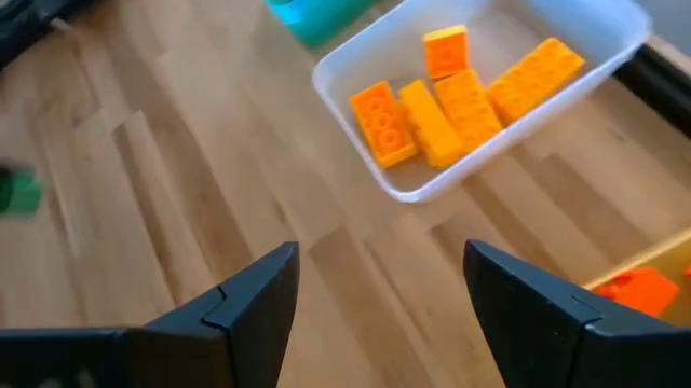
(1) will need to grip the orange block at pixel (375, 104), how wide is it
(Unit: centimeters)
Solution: 3.4
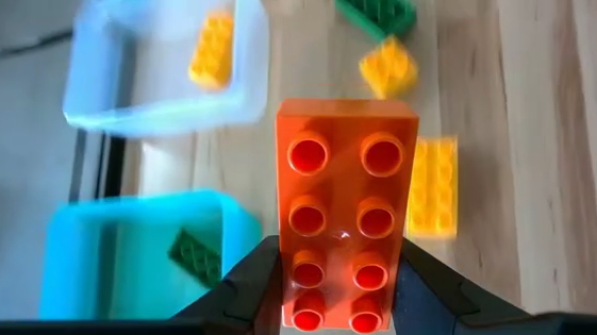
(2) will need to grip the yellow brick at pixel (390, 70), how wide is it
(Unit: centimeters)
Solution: 3.5
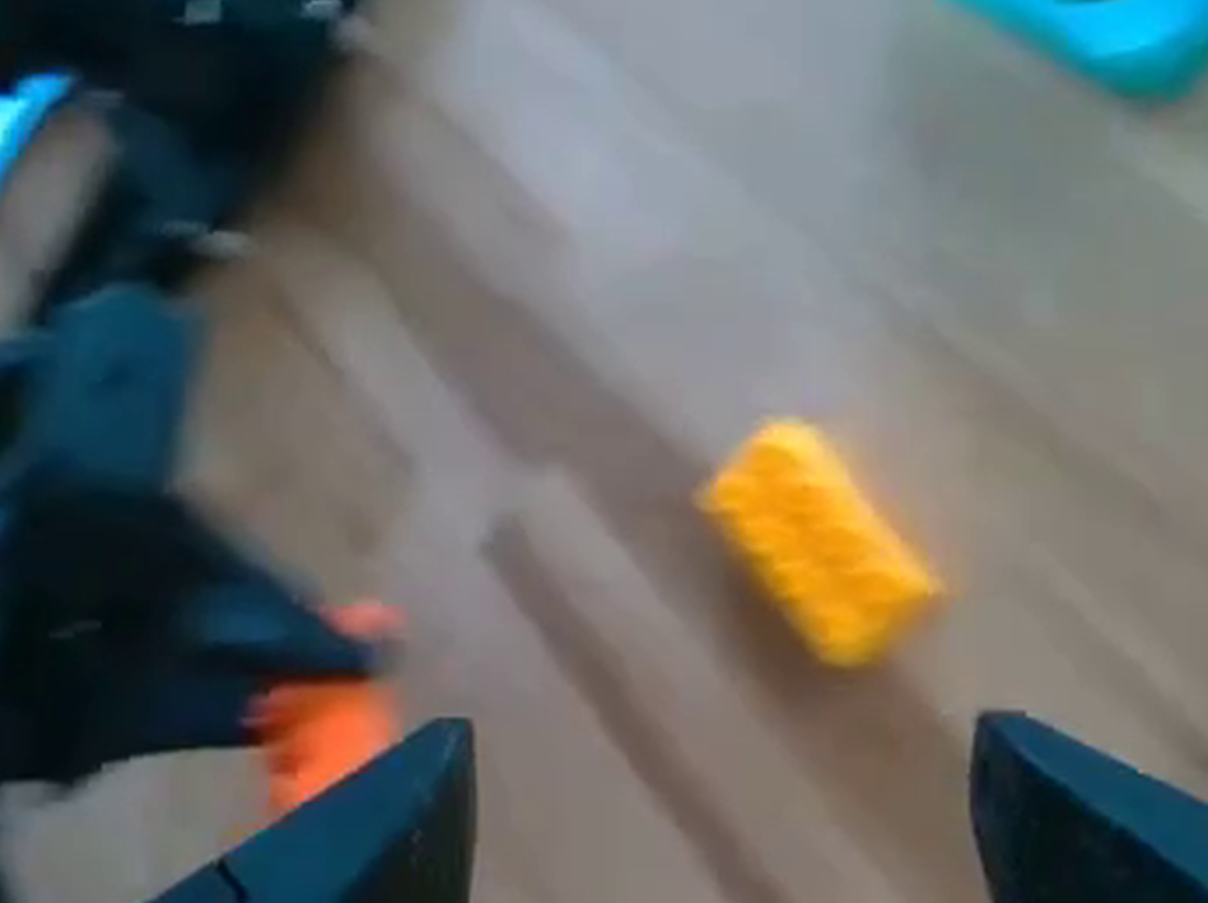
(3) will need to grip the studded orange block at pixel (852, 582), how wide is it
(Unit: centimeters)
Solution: 3.6
